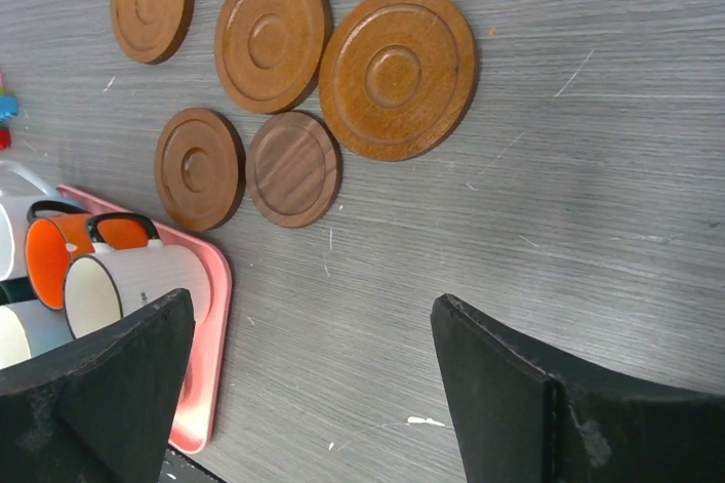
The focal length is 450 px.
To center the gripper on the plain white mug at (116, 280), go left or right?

left

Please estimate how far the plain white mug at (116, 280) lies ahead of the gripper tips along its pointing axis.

4.5 inches

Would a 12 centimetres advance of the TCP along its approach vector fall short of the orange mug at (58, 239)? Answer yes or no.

yes

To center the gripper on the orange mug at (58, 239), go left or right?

left

